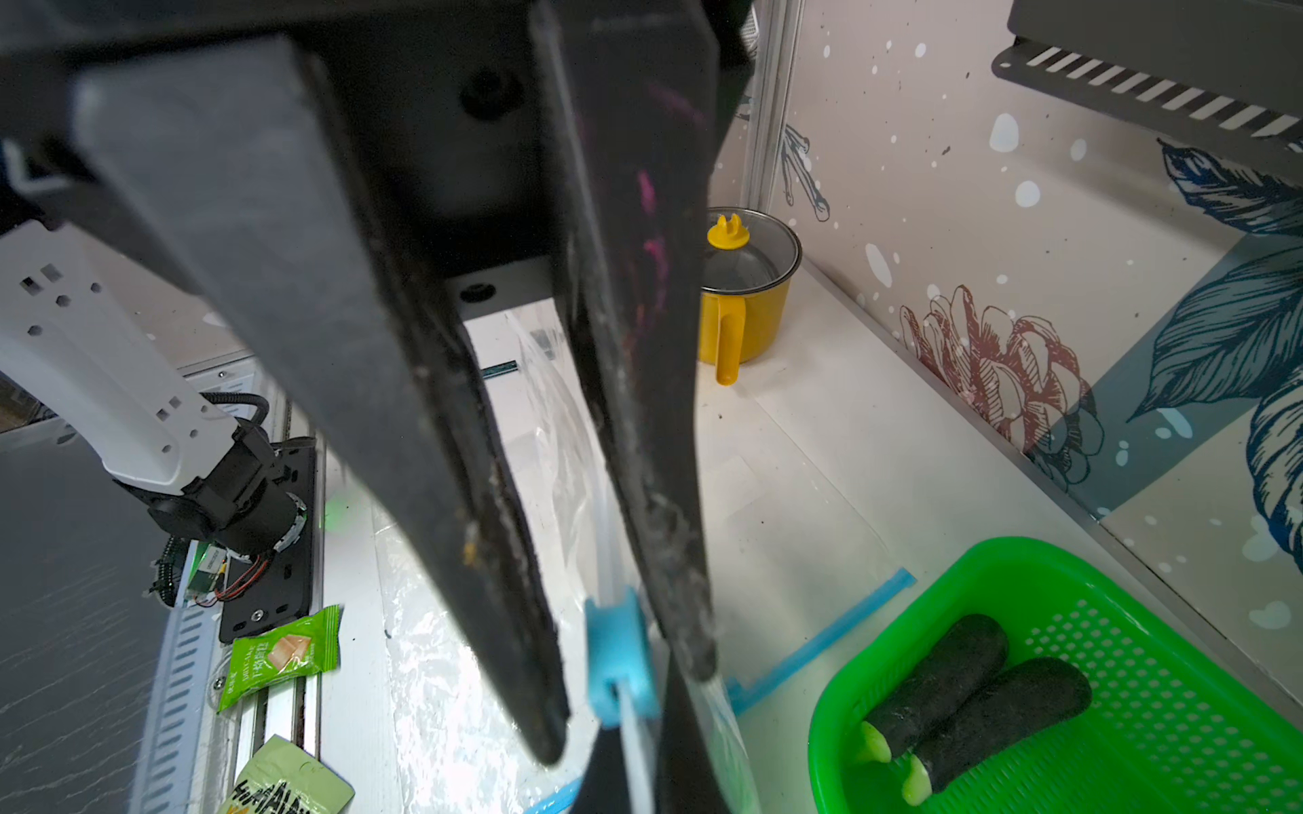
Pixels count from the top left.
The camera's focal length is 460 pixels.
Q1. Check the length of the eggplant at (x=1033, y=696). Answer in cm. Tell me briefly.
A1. Best guess, 14.5 centimetres.

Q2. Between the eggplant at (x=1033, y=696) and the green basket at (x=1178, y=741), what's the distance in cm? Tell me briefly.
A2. 8.3 centimetres

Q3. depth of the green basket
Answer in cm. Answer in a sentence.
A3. It's about 31.0 centimetres away.

